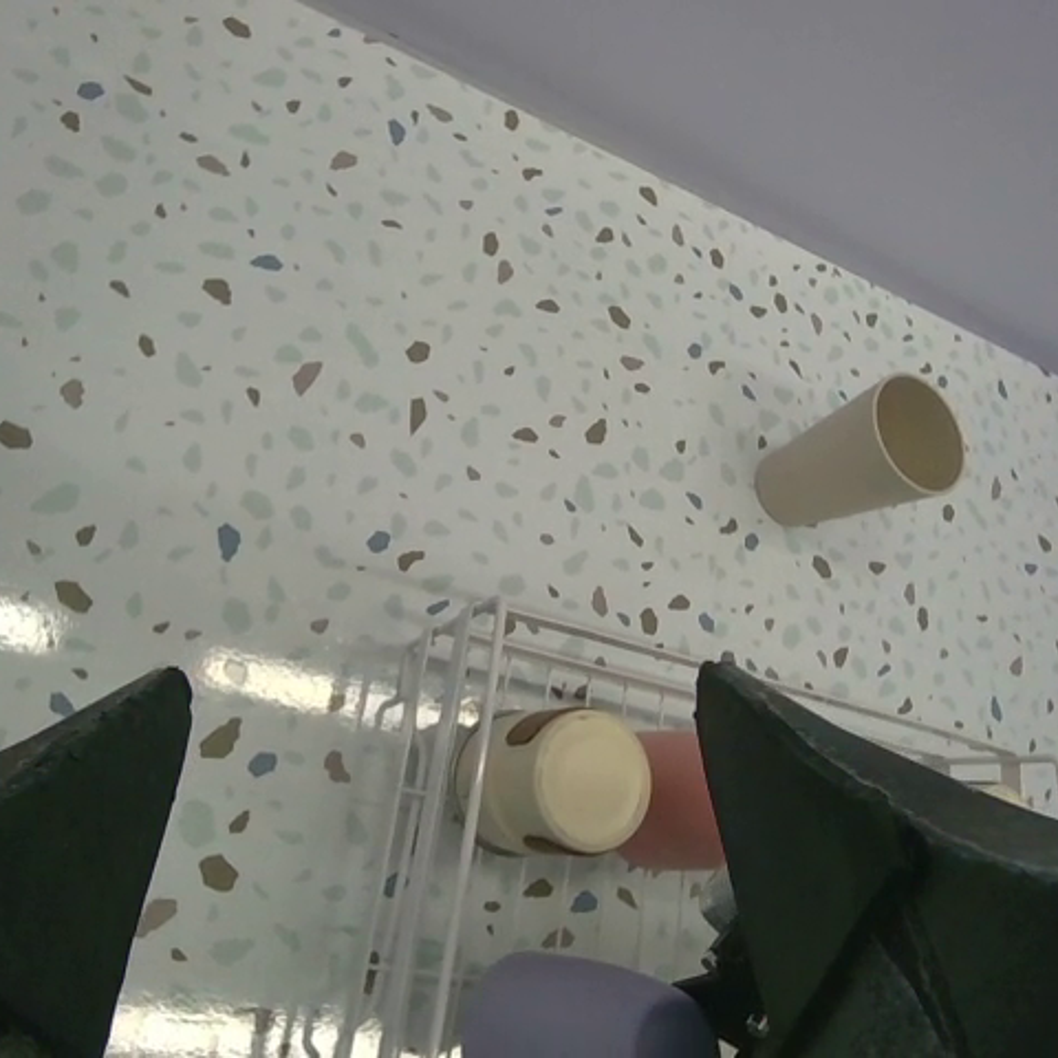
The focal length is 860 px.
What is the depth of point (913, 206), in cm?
72.8
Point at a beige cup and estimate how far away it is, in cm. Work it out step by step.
Location: (887, 468)
Opposite edges: (756, 471), (956, 426)
Size in pixels = √((956 − 756)² + (471 − 426)²) = 205 px
Physical size ≈ 14.0 cm
Depth = focal length × physical size / size in pixels = 860 × 14.0 / 205 = 58.7 cm
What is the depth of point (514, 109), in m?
0.665
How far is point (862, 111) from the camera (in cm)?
64.8
